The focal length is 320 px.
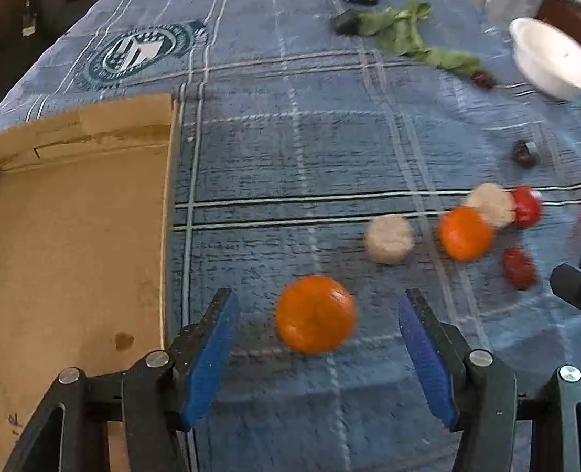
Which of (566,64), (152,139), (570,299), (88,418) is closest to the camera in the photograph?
(88,418)

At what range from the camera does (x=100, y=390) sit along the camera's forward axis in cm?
7.2

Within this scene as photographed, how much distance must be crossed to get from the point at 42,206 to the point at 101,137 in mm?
65

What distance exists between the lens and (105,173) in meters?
0.19

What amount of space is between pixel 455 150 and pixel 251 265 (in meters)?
0.17

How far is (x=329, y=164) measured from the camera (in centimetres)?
20.5

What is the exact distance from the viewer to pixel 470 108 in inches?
9.43

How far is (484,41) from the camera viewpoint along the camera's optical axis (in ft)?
1.09

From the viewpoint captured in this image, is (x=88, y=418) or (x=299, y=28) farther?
(x=299, y=28)

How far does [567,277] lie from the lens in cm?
12.1

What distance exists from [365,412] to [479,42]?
0.46 m

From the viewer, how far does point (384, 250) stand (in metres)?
0.16

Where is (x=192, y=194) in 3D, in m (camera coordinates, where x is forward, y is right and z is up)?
(0.191, -0.060, 0.024)

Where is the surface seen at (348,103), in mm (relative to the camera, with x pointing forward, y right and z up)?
(231, 44, 102)

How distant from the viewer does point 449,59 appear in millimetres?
268

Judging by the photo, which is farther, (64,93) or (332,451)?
(64,93)

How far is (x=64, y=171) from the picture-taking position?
190 millimetres

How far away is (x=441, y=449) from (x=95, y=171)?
26.4cm

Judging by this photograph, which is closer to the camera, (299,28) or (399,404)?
(399,404)

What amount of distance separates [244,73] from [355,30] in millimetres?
150

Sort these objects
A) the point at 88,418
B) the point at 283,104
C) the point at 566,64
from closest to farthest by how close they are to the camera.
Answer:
the point at 88,418 < the point at 283,104 < the point at 566,64

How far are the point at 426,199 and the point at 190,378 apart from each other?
176mm

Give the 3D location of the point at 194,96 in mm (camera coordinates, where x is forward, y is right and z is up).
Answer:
(225, -76, 106)
